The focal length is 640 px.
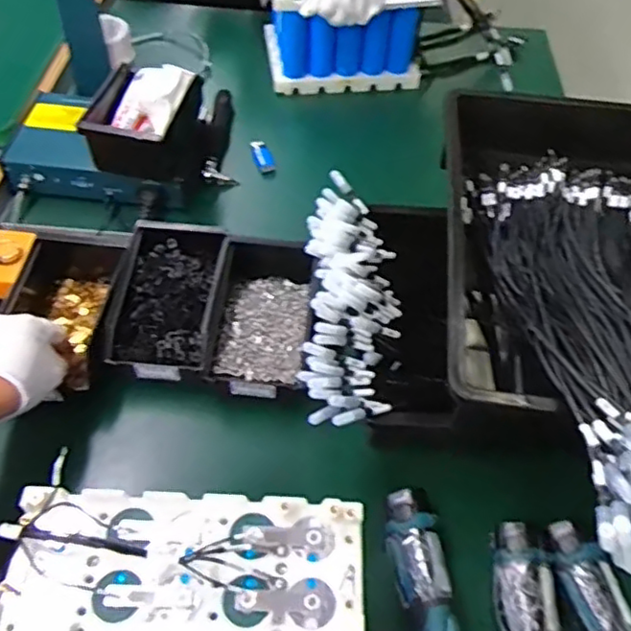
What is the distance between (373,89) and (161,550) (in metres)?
0.813

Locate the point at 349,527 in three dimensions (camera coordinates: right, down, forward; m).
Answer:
(0.024, 0.149, 0.451)

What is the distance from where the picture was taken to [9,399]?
53.2 centimetres

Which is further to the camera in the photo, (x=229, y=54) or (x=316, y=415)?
(x=229, y=54)

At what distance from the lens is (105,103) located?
30.44 inches

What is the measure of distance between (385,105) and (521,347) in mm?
547

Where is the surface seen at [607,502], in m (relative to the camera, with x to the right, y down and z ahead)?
(0.199, 0.128, 0.438)

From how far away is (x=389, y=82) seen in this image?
1028 mm

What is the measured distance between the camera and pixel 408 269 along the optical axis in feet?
2.210

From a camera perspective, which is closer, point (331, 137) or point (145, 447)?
point (145, 447)

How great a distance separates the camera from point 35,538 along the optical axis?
0.427m

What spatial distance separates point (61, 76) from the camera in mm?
953

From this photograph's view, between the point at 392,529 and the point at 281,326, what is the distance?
0.238m

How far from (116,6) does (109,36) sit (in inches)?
10.93

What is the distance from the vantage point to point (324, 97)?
1024mm

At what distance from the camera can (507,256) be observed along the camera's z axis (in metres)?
0.680

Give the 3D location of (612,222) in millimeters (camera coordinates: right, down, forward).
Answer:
(333, -105, 719)

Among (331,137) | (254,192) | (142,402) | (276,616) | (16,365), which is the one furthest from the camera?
(331,137)

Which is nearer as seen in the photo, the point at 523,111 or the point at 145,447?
the point at 145,447

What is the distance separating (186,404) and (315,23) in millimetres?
586

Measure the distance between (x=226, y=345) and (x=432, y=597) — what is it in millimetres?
308

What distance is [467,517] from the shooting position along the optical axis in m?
0.662

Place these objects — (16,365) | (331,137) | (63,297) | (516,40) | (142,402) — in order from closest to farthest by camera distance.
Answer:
(16,365) → (142,402) → (63,297) → (331,137) → (516,40)
